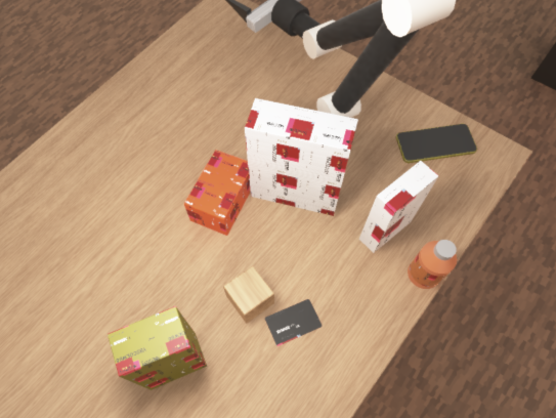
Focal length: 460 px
Prompt: I'm wondering how far the phone located at [435, 142] is from the box located at [397, 206].
a: 0.147 m
b: 0.644 m
c: 0.308 m
Response: c

Prompt: distance from camera to the phone located at [435, 142]?
a: 0.232 m
b: 1.906 m
c: 0.469 m
d: 0.945 m
Response: d

Prompt: please estimate depth for the box located at [397, 206]
a: 1.166 m
b: 0.701 m
Response: b

Prompt: I need to know: is the surface at [468, 28] nearer the camera than the surface at [103, 365] is?
a: No
b: Yes
Response: a

Prompt: Tell me the distance from the camera to the surface at [211, 223].
a: 0.836 m
b: 0.433 m
Response: a

Prompt: Roughly how far is the surface at [40, 7] from the surface at [468, 28] in the actual scene?
a: 0.775 m
b: 1.200 m
c: 0.501 m
d: 1.856 m
Response: d

